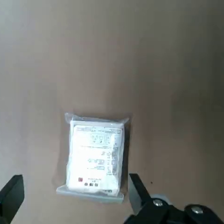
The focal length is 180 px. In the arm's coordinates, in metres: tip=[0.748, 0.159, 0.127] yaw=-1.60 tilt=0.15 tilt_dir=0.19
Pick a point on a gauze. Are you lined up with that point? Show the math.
Gauze: at (95, 156)
Spot straight below the gripper: (84, 153)
Gap right in the picture ≈ 0.016 m
Gap up in the picture ≈ -0.004 m
Picture right, in the arm's axes = (cos(yaw), sin(yaw)) = (cos(-1.60), sin(-1.60)) = (-0.029, -1.000)
Picture up, in the arm's axes = (-sin(yaw), cos(yaw)) = (1.000, -0.029)
Move = gap right × picture right + gap up × picture up = 0.016 × (-0.029, -1.000) + (-0.004) × (1.000, -0.029) = (-0.004, -0.016) m
New position = tip + move = (0.748, 0.159) + (-0.004, -0.016) = (0.744, 0.143) m
Length of the move = √((-0.004)² + (-0.016)²) = 0.016 m
Lined up (within 0.02 m)? 0.016 < 0.02, so yes
